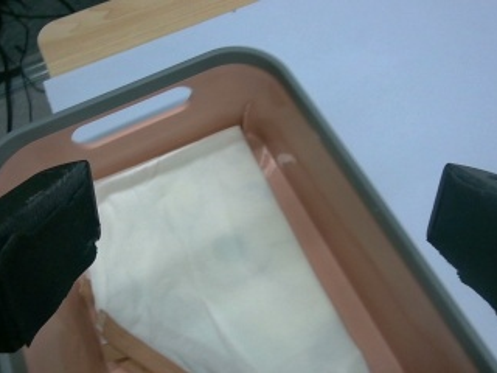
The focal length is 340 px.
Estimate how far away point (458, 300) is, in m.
0.238
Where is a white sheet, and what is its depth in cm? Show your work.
Position in the image: (196, 250)
Opposite edges: (131, 332), (296, 242)
Span in the image = √((296 - 131)² + (332 - 242)²) = 188 px
Real span ≈ 13.1 cm
Distance from the camera = focal length · real span / span in the image = 340 · 13.1 / 188 = 23.7 cm
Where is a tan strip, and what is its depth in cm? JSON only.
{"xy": [120, 344], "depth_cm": 22.5}
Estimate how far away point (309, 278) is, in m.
0.240
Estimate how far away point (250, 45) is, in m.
0.328
